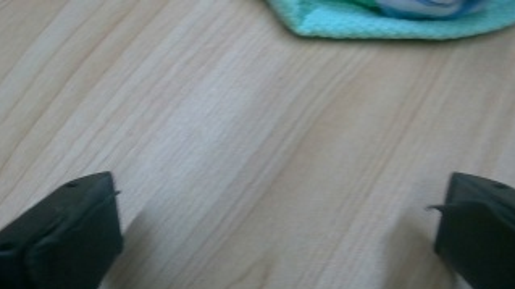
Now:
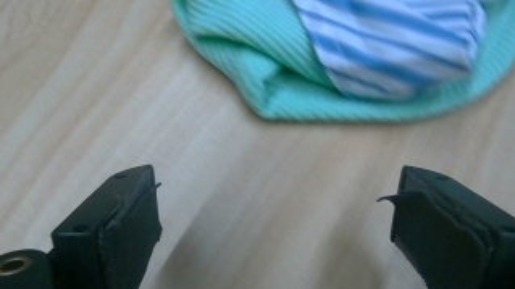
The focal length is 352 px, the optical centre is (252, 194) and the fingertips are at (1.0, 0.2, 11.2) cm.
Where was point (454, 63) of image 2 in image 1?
out of view
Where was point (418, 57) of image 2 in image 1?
out of view
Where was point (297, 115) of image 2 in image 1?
[334, 32]
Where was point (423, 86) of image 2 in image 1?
[469, 1]
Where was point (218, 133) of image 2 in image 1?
[250, 49]
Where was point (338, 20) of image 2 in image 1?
out of view
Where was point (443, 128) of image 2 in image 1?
[488, 49]
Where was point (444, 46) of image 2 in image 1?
out of view
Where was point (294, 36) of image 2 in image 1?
out of view
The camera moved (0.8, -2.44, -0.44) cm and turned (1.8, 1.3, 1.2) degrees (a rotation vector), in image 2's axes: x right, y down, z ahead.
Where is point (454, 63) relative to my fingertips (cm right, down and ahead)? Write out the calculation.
Match in image 1: out of view, so can't triangulate
Depth: about 12.1 cm
Right of the camera = (x - centre x) * depth / focal length = (454 - 252) * 12.1 / 352 = 6.9 cm
Down from the camera = (y - centre y) * depth / focal length = (63 - 194) * 12.1 / 352 = -4.5 cm
Offset = (right, down, depth) - fingertips = (6.9, -4.5, 12.1) - (1.0, 0.2, 11.2) = (5.9, -4.7, 0.9) cm
Would the fingertips close on that exact spot? no
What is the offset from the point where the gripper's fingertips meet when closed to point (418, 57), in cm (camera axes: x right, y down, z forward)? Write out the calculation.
Match in image 1: out of view, so can't triangulate
Depth: about 12.1 cm
Right of the camera = (x - centre x) * depth / focal length = (418 - 252) * 12.1 / 352 = 5.7 cm
Down from the camera = (y - centre y) * depth / focal length = (57 - 194) * 12.1 / 352 = -4.7 cm
Offset = (right, down, depth) - fingertips = (5.7, -4.7, 12.1) - (1.0, 0.2, 11.2) = (4.7, -4.9, 0.9) cm
Would the fingertips close on that exact spot? no
